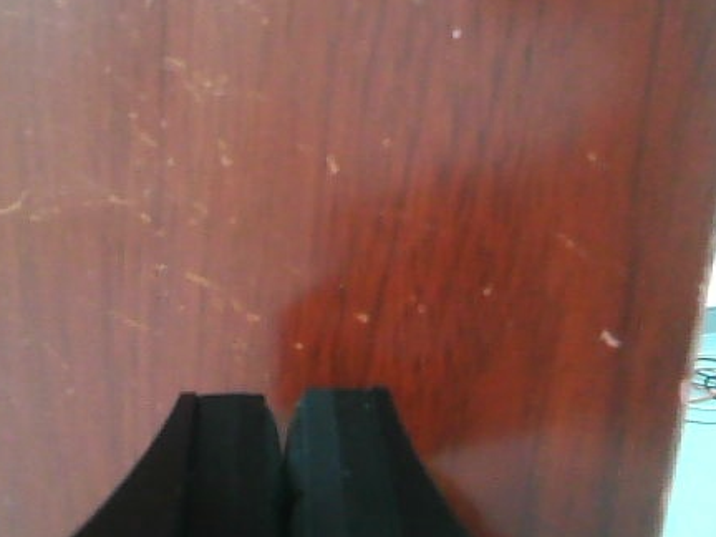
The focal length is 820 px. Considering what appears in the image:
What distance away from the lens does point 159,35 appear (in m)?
0.114

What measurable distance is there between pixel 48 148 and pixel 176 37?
27mm

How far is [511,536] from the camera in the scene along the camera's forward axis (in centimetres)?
13.7

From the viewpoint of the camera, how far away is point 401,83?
4.51 inches

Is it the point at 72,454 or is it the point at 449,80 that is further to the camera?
the point at 72,454

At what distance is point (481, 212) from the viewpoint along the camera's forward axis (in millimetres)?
120

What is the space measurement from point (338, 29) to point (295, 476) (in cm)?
6.0

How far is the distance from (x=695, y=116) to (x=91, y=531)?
9.1 centimetres

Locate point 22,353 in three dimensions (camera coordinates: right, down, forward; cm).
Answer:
(-5.7, 1.5, 13.7)

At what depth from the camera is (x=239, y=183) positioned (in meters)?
0.121

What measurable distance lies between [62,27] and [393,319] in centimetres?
6.5

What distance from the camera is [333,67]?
114 mm

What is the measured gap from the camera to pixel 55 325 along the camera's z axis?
0.440ft

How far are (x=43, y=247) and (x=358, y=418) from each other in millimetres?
61

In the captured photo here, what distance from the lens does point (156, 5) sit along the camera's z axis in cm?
11.2

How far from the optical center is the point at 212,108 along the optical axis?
118 mm

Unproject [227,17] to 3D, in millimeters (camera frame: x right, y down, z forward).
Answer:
(-18, -35, 112)

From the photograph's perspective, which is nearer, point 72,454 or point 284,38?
point 284,38

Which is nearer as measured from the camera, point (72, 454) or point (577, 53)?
point (577, 53)

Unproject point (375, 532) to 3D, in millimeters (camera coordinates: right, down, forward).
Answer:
(2, 26, 82)

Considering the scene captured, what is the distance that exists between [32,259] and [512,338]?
7.7 centimetres
